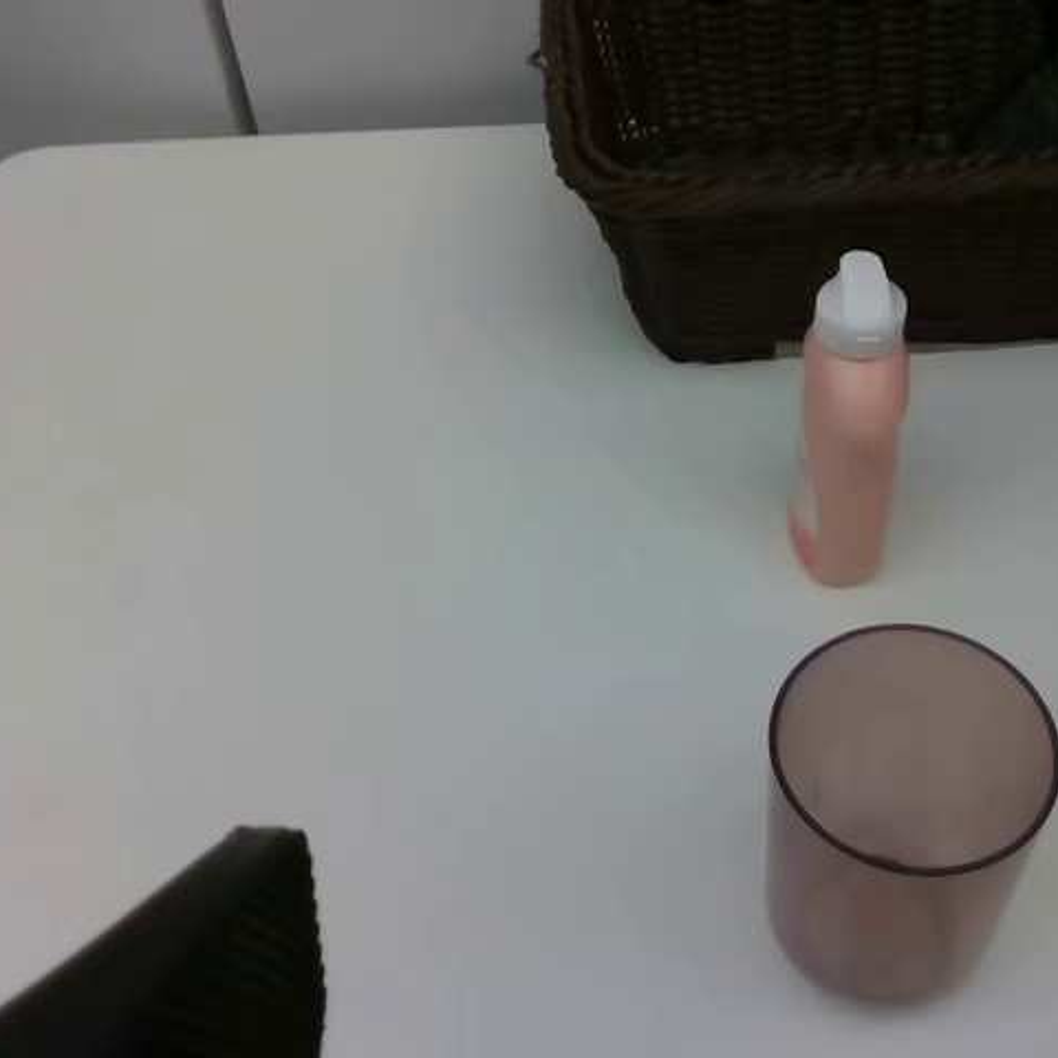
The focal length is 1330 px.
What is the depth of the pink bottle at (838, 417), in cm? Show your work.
Real size ≈ 3.1 cm
Opposite edges: (804, 415), (901, 423)
Size in the image = √((901 − 804)² + (423 − 415)²) = 97 px
Depth = focal length × real size / size in the image = 1330 × 3.1 / 97 = 42.5 cm
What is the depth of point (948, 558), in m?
0.480
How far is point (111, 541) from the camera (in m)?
0.481
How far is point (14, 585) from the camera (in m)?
0.467
